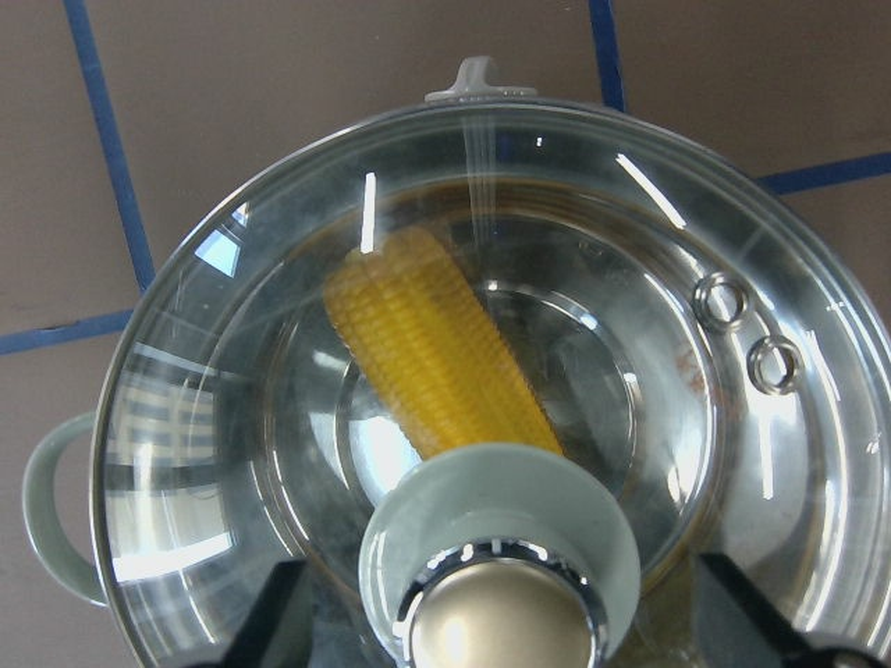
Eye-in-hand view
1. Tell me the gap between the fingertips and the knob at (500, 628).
roughly 2.5 centimeters
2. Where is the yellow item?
The yellow corn cob is in the metal pot, under the clear lid.
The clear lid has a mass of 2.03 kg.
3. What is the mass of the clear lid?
2.03 kg
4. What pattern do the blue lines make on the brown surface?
A grid of tile-like squares
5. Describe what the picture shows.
A metal pot with a clear lid holds a piece of corn on the cob and stands on a brown surface marked with blue lines.
